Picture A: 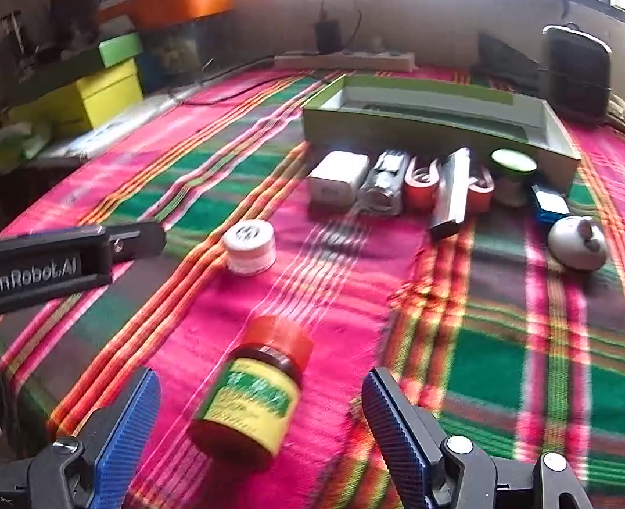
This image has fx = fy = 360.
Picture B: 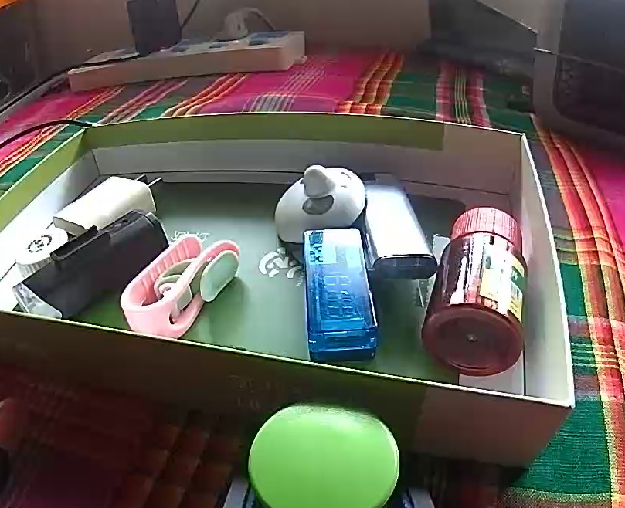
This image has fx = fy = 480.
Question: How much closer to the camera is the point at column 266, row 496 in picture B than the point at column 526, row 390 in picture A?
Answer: 41mm

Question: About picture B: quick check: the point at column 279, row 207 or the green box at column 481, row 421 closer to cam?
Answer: The green box at column 481, row 421

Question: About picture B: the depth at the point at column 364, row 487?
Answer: 88mm

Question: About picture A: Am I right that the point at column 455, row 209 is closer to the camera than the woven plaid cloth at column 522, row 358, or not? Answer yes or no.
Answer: No

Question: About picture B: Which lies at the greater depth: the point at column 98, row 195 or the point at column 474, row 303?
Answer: The point at column 98, row 195

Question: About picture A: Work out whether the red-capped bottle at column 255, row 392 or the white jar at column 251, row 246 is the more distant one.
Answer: The white jar

